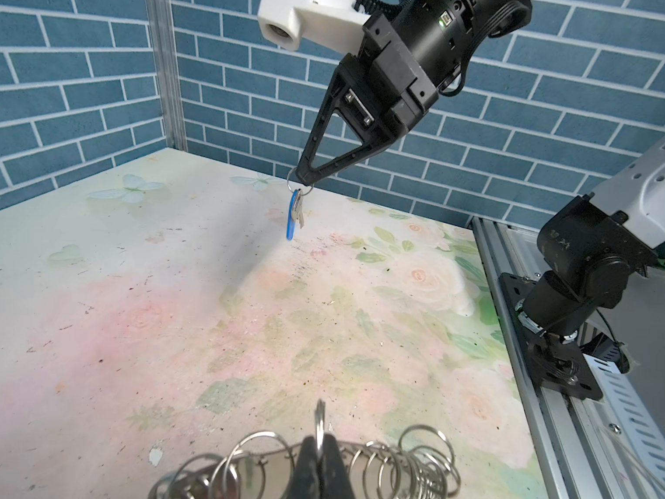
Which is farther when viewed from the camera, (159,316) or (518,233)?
(518,233)

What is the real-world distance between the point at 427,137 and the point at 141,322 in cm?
57.4

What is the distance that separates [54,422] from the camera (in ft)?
0.679

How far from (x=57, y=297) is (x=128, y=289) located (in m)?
0.067

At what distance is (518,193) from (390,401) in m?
0.529

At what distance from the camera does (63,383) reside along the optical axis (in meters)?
0.232

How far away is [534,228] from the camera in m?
0.650

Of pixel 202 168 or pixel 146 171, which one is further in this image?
pixel 202 168

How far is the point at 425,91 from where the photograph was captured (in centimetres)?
18.4

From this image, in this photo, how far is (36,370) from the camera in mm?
236

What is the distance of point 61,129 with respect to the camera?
486 mm

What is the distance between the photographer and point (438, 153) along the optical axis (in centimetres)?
62.4

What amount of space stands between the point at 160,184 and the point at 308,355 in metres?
0.440

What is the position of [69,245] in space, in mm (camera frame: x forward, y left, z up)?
(369, 345, 5)

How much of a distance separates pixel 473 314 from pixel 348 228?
0.238 meters

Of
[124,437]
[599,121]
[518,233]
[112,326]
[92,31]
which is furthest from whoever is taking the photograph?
[518,233]

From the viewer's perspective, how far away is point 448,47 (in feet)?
0.669

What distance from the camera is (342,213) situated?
57.4 cm

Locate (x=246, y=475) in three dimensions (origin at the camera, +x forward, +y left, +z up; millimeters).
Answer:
(204, 64, -158)

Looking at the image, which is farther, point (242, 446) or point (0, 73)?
point (0, 73)

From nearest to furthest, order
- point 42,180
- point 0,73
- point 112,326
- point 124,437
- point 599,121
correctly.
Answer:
point 124,437, point 112,326, point 0,73, point 42,180, point 599,121

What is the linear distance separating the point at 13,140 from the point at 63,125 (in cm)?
7.9

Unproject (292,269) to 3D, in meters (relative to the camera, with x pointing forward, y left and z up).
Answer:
(0.408, 0.057, -0.028)
